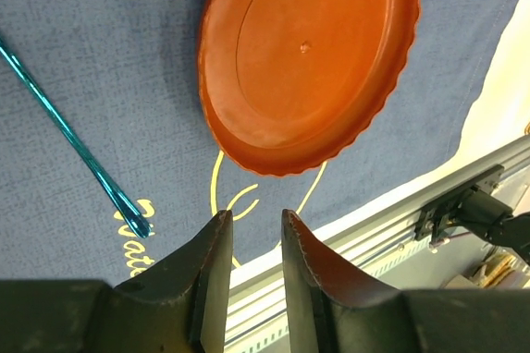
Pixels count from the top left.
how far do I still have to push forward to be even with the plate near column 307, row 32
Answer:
13.3 cm
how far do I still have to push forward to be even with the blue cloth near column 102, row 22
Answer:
7.7 cm
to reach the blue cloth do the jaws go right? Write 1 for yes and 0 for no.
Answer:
0
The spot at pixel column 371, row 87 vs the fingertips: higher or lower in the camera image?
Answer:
higher
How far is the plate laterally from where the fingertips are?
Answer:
3.2 cm to the right
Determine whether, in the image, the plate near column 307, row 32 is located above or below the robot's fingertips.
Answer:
above
